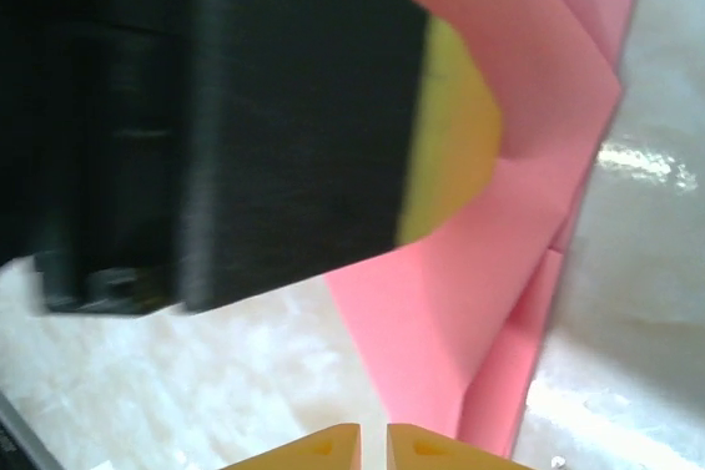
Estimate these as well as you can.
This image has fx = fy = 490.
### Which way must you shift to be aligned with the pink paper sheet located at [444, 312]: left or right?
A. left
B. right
B. right

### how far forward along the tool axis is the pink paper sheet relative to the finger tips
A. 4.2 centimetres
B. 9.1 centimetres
A. 4.2 centimetres

